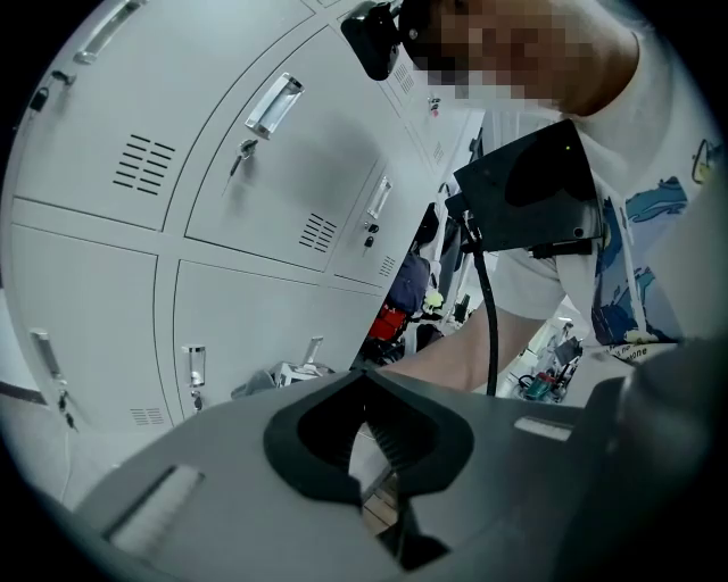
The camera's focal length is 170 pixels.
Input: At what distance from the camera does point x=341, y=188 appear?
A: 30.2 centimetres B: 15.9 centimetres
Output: A: 30.2 centimetres
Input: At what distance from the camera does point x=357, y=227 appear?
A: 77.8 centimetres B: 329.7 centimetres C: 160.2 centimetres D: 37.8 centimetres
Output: D: 37.8 centimetres
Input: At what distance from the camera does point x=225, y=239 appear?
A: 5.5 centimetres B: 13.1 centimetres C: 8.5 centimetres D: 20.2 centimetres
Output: D: 20.2 centimetres
